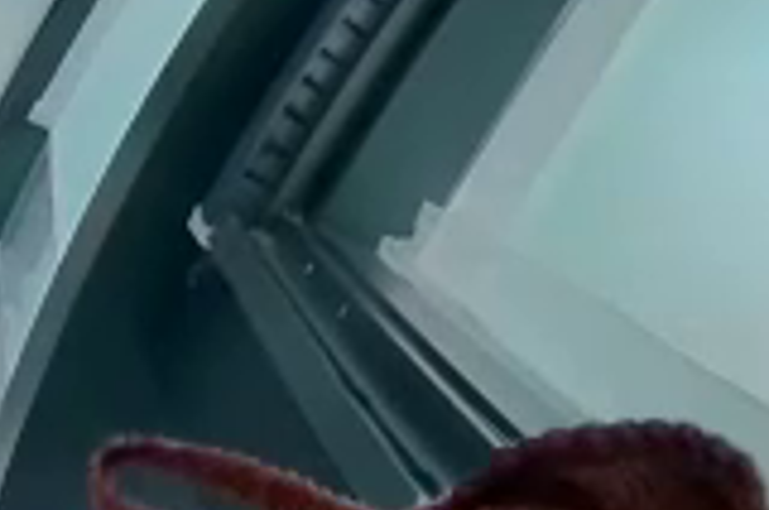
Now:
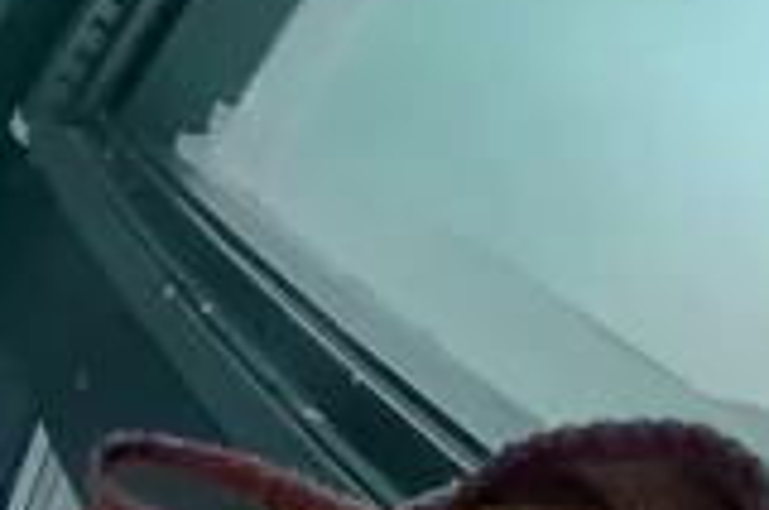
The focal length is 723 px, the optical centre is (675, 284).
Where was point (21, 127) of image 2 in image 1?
[201, 227]
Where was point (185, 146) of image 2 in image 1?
[388, 251]
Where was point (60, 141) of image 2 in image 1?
[244, 243]
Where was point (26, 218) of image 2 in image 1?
[208, 316]
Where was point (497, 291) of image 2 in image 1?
out of view
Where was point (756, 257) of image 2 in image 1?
out of view
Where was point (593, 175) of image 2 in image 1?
out of view
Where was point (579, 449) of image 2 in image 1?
on the gripper
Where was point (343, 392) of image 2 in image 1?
out of view
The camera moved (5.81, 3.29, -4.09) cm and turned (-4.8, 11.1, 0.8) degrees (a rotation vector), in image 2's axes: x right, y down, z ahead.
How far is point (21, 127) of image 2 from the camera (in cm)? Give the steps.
Match in image 1: (201, 227)
Lens distortion: too large to triangulate
Depth ≈ 27.1 cm
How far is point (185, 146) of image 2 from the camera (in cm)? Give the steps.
Match in image 1: (388, 251)
Lens distortion: too large to triangulate
Depth ≈ 32.3 cm
